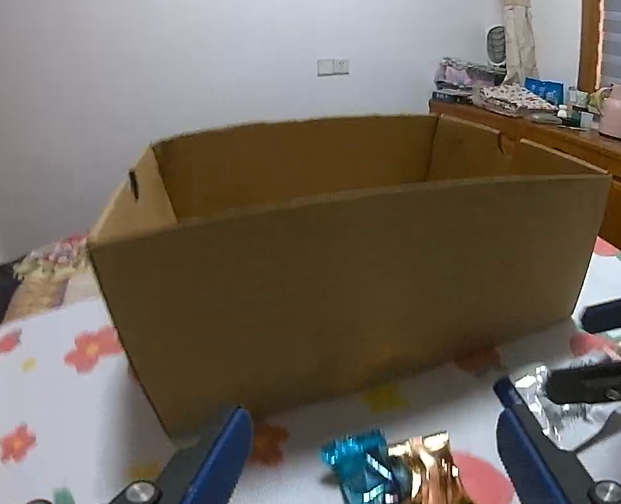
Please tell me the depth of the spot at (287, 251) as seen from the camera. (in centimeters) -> About 16.0 cm
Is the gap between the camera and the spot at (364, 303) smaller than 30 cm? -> Yes
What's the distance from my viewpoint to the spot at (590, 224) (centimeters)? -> About 20.9 cm
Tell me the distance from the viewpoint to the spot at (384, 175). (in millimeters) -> About 393 mm
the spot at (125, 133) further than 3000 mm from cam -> No
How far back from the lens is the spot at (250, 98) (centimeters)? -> About 175.3 cm
